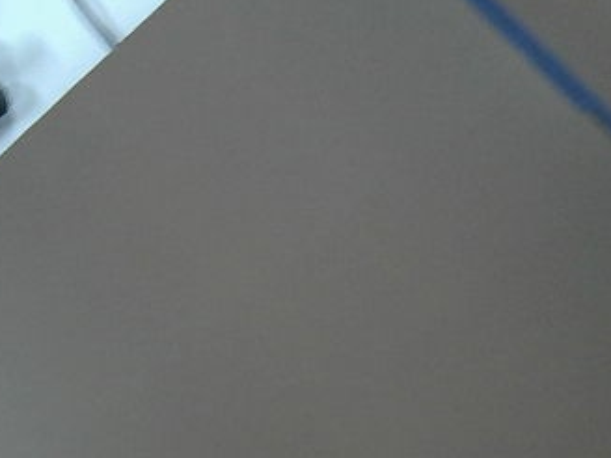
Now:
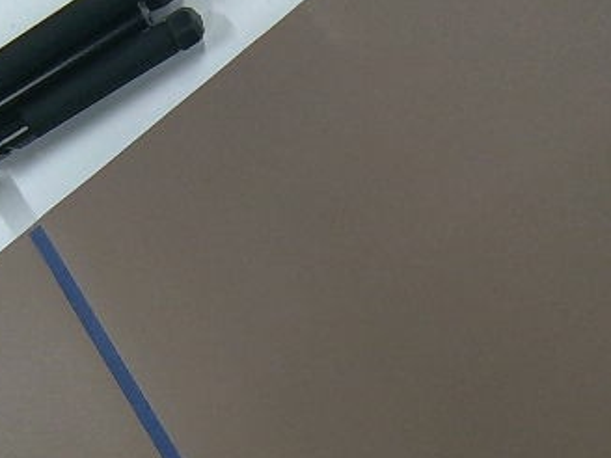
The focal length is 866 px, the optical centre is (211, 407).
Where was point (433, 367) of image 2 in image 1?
[218, 440]
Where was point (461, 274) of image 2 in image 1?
[239, 348]
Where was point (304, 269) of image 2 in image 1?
[95, 347]
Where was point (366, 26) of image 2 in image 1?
[139, 106]
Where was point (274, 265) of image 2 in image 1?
[67, 344]
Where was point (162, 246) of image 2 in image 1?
out of view
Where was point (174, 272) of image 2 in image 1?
out of view
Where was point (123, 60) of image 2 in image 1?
out of view
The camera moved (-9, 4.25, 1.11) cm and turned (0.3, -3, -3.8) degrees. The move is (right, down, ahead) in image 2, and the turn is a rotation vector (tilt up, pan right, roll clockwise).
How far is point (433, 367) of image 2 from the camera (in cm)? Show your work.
Same point in image 1: (218, 440)
Lens distortion: small
Without the rotation = (218, 440) rotated by (-0.3, 3, 3.8) degrees = (261, 446)
Shift in x = 261 − 433 = -172 px
Pixels from centre = 261 − 211 = 50 px
Depth = (focal length × move right − pixels from centre × move ahead) / shift = (866 × (-9) − 50 × 1.11) / (-172) = (-7794 − 55.5) / (-172) = -7849.5 / (-172) = 45.6 cm
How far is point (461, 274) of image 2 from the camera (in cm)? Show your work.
Same point in image 1: (239, 348)
Lens distortion: small
Without the rotation = (239, 348) rotated by (-0.3, 3, 3.8) degrees = (288, 356)
Shift in x = 288 − 461 = -173 px
Pixels from centre = 288 − 211 = 77 px
Depth = (focal length × move right − pixels from centre × move ahead) / shift = (866 × (-9) − 77 × 1.11) / (-173) = (-7794 − 85.47) / (-173) = -7879.47 / (-173) = 45.5 cm
